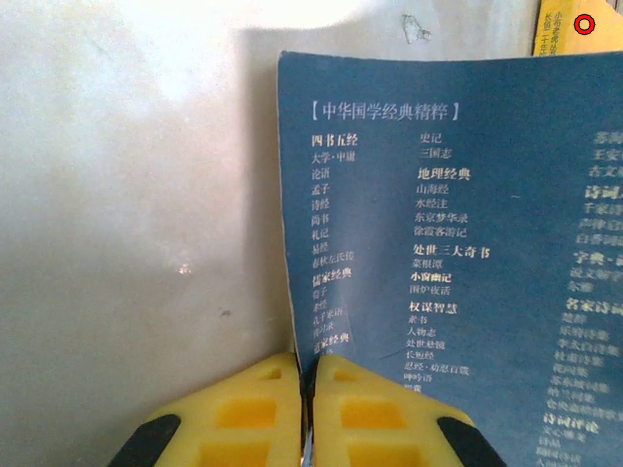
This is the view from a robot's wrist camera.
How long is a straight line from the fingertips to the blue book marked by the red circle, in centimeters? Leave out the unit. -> 19.4
